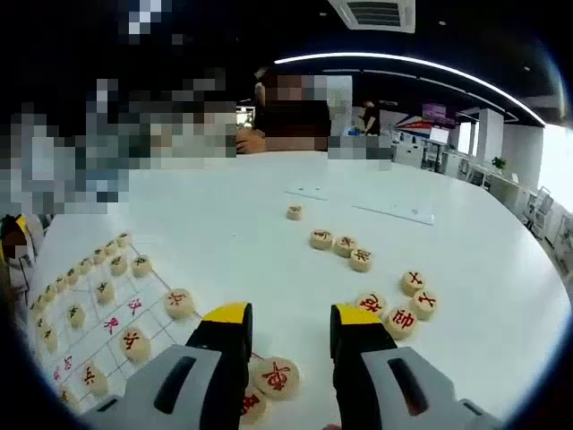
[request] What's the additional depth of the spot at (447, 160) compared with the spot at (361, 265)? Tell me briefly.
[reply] by 3147 mm
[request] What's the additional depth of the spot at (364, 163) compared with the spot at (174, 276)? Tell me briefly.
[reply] by 495 mm
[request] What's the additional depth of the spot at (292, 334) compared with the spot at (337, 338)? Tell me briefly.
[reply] by 36 mm
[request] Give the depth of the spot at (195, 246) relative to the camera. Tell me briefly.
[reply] It's roughly 212 mm from the lens.
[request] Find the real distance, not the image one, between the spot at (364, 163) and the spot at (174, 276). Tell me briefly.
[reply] roughly 692 mm
